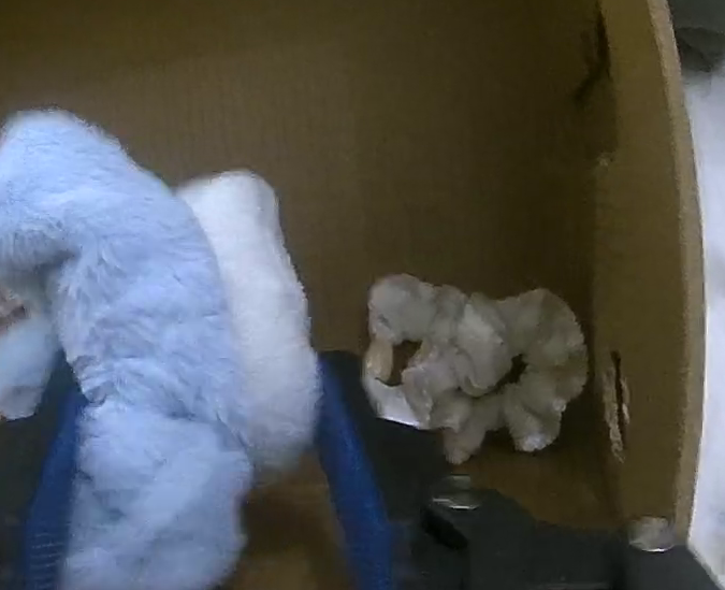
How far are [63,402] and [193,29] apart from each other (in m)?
0.14

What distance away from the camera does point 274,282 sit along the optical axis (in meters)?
0.12

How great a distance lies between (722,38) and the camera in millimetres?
179

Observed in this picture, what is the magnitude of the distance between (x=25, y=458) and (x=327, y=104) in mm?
137

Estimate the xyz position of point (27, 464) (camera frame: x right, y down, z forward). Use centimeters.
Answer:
(-4.5, 2.5, 8.1)

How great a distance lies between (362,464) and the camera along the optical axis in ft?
0.31

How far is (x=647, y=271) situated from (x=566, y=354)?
6.9 cm

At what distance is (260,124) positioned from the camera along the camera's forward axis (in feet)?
0.63

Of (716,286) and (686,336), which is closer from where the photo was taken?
(686,336)

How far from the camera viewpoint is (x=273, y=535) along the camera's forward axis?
14.2 centimetres

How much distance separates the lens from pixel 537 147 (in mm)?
176

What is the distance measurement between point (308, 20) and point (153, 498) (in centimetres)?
14.6

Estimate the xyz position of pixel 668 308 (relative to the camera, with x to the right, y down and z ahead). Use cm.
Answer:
(4.6, 0.3, 9.1)

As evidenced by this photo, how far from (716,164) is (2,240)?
0.653 ft

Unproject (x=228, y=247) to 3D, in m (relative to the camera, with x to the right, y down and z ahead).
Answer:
(-0.024, -0.008, 0.115)

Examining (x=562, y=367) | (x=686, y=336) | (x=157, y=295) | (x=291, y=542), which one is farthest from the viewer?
(x=562, y=367)

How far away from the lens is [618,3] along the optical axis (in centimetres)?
9.1

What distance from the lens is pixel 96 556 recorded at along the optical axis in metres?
0.09

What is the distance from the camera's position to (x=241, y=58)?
7.56 inches

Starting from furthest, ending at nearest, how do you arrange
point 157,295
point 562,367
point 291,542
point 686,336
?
1. point 562,367
2. point 291,542
3. point 157,295
4. point 686,336

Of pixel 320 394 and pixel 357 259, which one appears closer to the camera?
pixel 320 394

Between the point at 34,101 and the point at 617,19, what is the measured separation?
201 mm
